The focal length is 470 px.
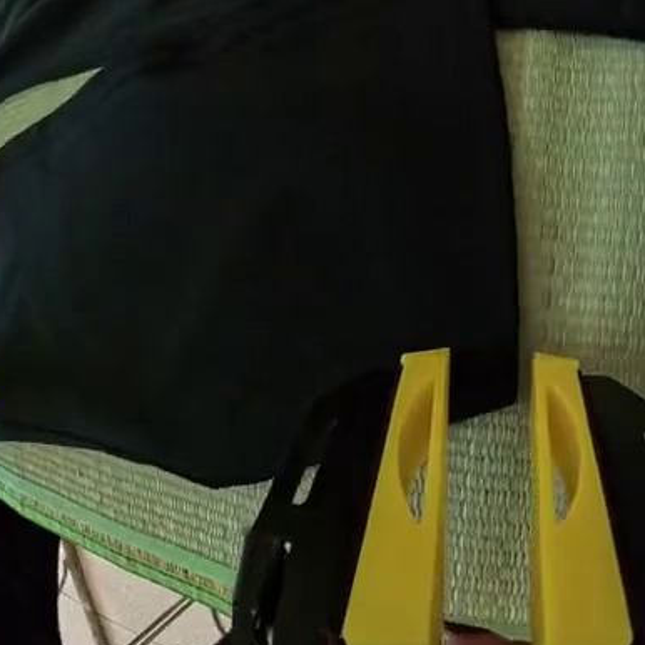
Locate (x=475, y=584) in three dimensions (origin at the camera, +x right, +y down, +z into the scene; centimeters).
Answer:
(6.0, 11.4, 17.6)

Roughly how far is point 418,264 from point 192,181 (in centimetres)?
12.9

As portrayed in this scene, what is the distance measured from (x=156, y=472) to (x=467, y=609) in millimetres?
184

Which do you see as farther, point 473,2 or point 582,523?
point 473,2

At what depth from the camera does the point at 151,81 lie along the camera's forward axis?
26.6 cm

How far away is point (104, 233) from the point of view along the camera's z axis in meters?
0.273

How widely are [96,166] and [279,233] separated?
0.152m

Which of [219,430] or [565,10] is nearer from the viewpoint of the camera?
[565,10]

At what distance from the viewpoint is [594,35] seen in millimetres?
162

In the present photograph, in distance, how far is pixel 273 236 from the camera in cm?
21.8

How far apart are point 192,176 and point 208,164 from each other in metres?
0.010

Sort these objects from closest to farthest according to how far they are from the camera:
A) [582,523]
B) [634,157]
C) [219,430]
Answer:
[582,523], [634,157], [219,430]

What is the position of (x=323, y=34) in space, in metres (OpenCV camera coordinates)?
(-0.009, -0.141, 0.216)

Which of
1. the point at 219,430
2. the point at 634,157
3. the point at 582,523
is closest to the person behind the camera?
the point at 582,523

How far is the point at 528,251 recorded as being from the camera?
6.90 inches

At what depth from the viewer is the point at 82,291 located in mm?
280

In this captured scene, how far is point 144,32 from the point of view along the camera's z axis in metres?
0.273

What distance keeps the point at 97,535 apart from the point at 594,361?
0.324 meters

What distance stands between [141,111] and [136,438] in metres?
0.184

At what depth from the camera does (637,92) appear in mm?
154

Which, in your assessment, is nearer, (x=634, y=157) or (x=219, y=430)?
(x=634, y=157)

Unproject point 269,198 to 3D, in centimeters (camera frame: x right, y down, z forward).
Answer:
(-2.6, -5.7, 22.0)

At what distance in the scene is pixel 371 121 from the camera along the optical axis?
0.661ft
